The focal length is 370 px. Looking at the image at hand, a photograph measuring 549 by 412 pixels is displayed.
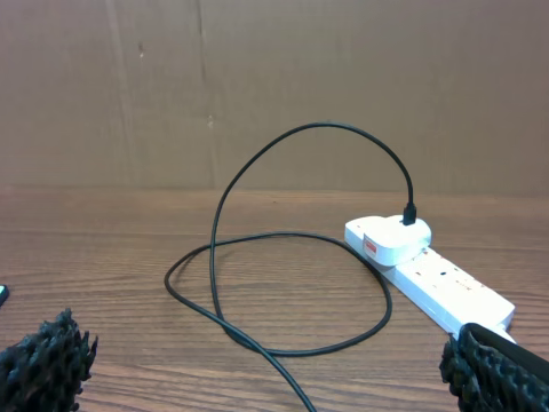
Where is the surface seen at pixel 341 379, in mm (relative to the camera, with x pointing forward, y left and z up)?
(293, -53, -137)

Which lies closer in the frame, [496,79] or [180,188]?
[496,79]

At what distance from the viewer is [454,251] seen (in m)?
0.448

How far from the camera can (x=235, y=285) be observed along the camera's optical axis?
15.89 inches

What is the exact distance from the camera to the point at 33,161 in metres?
0.671

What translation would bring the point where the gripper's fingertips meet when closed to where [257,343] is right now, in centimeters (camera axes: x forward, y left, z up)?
(20.7, 1.4, -7.8)

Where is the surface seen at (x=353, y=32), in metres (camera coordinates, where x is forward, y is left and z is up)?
(0.523, -0.113, 0.246)

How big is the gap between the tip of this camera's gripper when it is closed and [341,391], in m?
0.224

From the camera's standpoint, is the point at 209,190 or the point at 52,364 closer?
the point at 52,364

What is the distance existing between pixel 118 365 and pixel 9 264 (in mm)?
246

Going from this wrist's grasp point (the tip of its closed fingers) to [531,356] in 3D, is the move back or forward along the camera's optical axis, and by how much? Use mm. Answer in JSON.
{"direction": "back", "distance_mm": 22}

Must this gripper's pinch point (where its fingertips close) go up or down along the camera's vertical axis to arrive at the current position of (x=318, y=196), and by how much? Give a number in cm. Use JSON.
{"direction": "up", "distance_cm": 5.0}

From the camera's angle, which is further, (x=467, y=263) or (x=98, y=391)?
(x=467, y=263)

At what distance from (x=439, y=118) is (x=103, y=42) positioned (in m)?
0.528

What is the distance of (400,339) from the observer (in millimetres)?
328

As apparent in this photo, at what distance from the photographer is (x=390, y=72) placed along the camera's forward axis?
1.769ft

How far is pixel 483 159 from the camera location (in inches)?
22.65

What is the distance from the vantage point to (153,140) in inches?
24.69

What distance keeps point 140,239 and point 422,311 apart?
1.175ft

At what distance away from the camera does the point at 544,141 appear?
1.812 feet

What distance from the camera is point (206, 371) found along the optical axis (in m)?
0.305

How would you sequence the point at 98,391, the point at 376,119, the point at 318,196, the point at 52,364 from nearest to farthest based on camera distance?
the point at 52,364
the point at 98,391
the point at 376,119
the point at 318,196

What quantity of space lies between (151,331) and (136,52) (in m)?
0.430

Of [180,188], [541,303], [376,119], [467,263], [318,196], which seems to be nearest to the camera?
[541,303]

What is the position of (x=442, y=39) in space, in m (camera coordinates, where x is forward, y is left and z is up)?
(0.512, -0.234, 0.232)

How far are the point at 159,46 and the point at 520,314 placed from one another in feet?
1.893

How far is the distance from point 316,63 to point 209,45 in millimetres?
161
